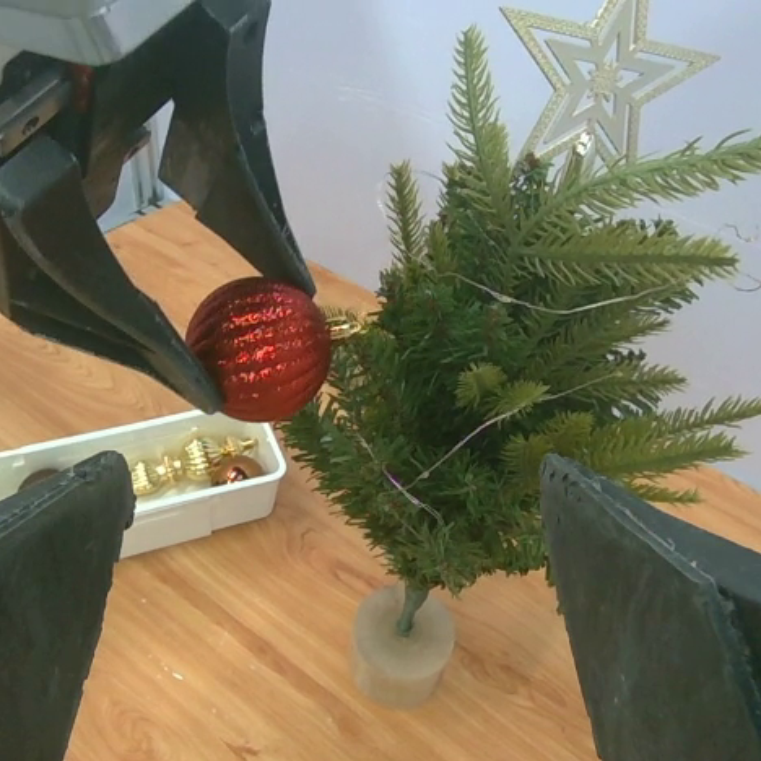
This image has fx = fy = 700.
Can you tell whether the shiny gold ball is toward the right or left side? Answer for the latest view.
Left
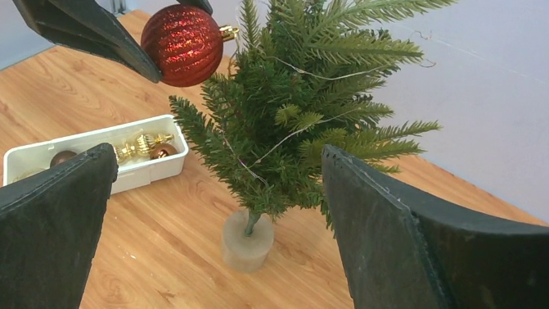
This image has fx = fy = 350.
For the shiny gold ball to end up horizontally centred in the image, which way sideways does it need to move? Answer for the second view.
Right
